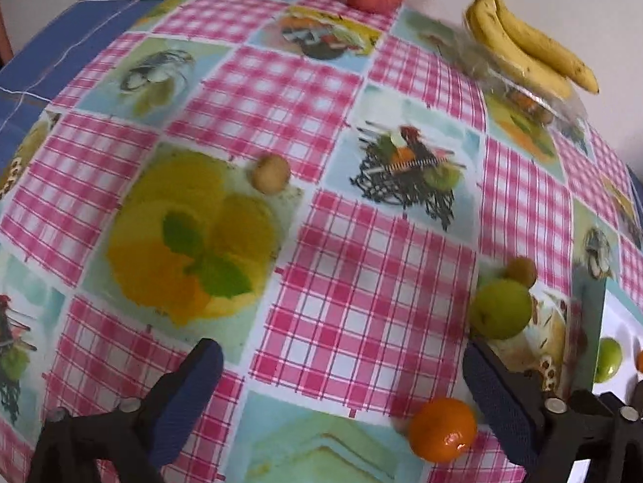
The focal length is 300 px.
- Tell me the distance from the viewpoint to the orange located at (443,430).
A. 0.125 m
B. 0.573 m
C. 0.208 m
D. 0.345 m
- A
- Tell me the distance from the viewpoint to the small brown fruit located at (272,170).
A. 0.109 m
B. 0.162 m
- B
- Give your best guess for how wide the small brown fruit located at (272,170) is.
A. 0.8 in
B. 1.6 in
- A
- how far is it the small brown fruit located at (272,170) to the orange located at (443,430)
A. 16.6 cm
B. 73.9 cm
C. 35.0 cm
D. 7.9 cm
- A
